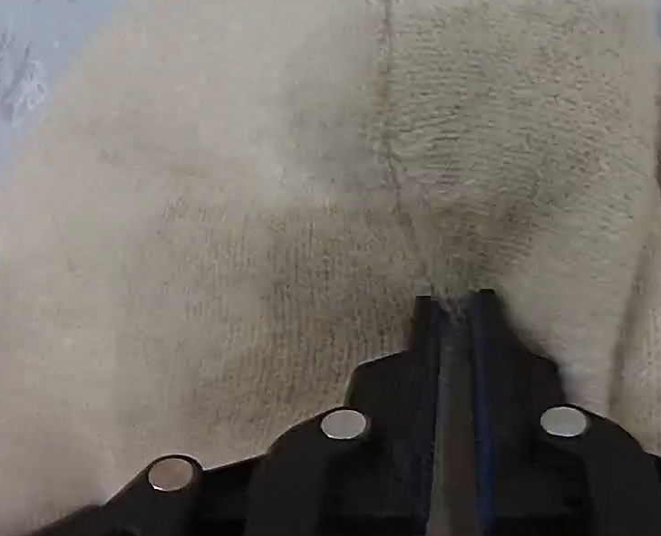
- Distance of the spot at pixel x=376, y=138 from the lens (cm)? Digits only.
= 10.9
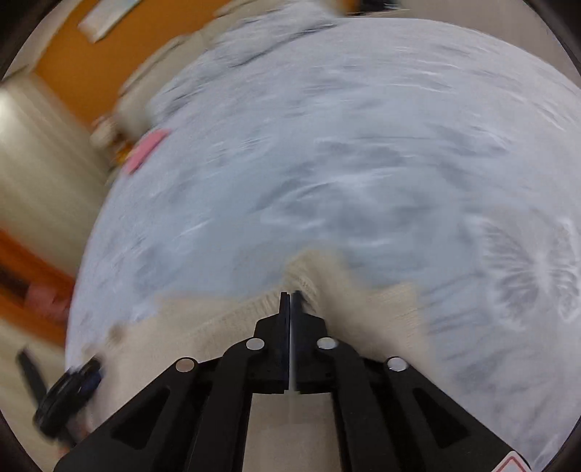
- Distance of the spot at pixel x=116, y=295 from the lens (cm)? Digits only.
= 30.4
